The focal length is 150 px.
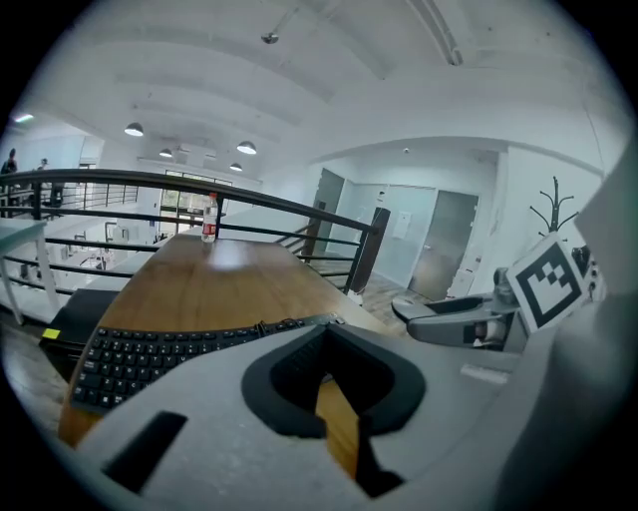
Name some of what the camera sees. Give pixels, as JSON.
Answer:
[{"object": "keyboard", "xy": [151, 350]}, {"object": "water bottle", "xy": [209, 219]}]

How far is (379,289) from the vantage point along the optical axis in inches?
107.42

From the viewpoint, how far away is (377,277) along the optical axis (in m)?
3.460

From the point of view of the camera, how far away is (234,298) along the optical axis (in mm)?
314

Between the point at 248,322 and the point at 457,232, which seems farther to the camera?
the point at 457,232

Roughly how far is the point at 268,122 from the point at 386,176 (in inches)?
148.17

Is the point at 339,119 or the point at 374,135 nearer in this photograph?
the point at 374,135

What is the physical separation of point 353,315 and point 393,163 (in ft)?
14.506

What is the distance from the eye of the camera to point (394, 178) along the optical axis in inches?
136.68

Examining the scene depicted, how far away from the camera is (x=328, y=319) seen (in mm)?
295

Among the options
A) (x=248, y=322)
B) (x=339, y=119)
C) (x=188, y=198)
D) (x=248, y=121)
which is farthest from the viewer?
(x=188, y=198)

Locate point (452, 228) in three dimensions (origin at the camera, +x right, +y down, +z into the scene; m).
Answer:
(2.723, -0.543, 2.555)

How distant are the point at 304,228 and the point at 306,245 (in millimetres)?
346

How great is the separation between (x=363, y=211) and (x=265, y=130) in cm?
407.1

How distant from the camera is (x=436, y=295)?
275.8cm

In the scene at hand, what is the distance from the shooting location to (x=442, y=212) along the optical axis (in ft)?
8.875

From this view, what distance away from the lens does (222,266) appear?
44.1 centimetres

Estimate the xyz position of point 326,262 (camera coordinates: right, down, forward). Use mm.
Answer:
(110, 224, 3700)
